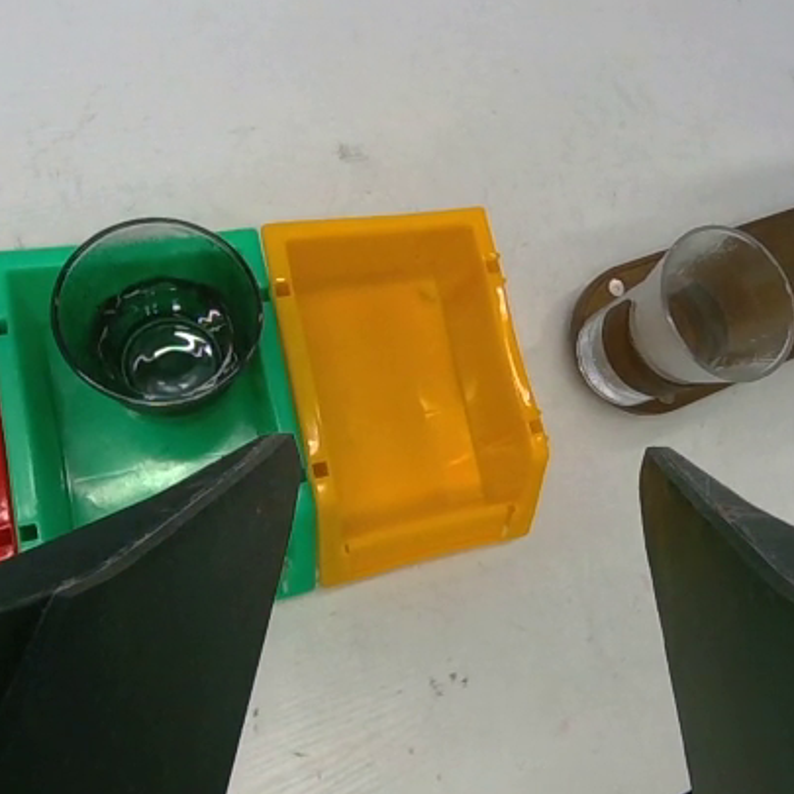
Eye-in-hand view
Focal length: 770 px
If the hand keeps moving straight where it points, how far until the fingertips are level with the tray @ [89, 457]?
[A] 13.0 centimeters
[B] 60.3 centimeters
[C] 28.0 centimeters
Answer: [A]
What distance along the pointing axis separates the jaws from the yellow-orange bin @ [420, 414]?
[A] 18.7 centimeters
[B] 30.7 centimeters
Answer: [A]
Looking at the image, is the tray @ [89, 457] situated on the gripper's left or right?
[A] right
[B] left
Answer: [B]
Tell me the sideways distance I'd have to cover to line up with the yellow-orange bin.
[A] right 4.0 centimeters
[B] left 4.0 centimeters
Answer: [B]
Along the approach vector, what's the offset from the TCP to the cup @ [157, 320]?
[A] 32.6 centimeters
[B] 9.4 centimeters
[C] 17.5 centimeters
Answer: [C]
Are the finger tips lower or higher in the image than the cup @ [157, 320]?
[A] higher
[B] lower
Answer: [B]
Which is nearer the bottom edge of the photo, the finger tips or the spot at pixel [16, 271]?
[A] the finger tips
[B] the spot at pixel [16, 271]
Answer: [A]
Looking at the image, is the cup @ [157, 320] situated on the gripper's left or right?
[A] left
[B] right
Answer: [A]
